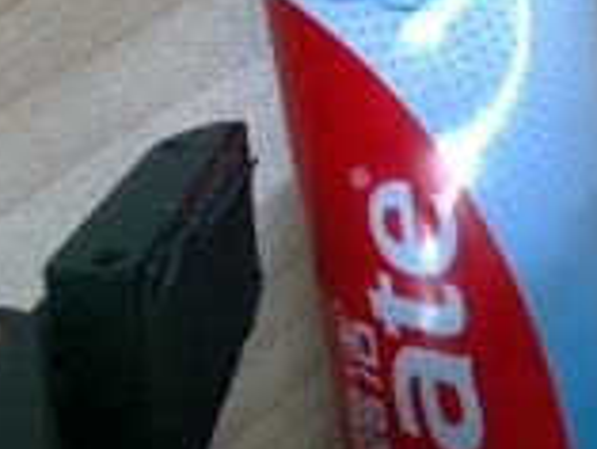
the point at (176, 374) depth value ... 0.080 metres.
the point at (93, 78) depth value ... 0.130 metres.
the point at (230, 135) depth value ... 0.097 metres.
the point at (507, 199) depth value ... 0.089 metres.
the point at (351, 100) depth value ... 0.095 metres.
